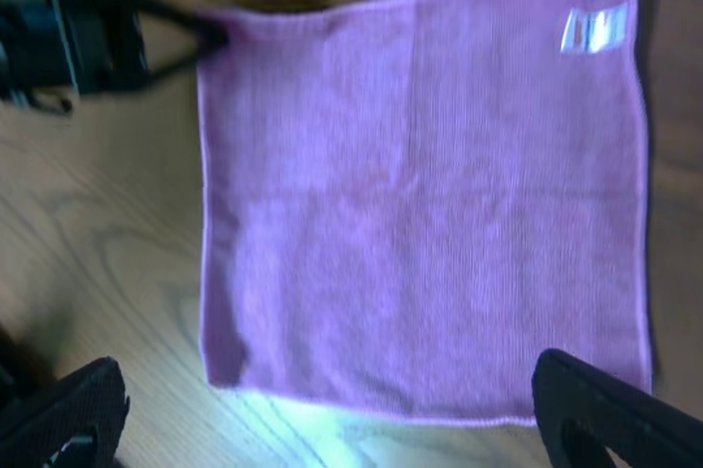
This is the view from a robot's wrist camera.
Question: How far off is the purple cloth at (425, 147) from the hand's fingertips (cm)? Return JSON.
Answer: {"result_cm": 23.6}

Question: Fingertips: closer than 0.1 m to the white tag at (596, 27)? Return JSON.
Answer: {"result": false}

